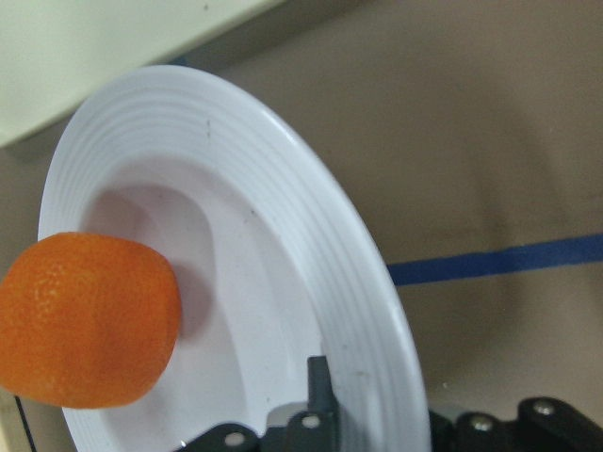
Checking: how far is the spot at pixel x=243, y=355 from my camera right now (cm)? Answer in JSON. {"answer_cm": 18.5}
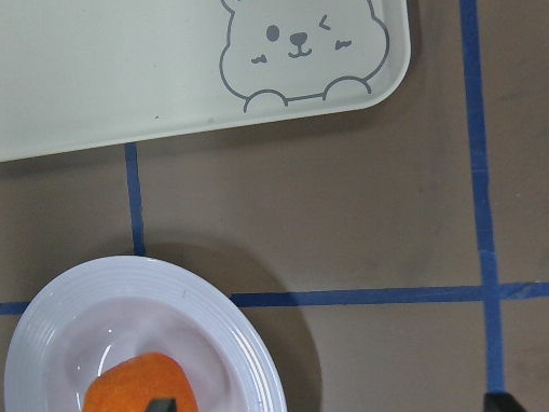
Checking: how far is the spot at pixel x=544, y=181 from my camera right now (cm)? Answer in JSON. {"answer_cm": 29.2}
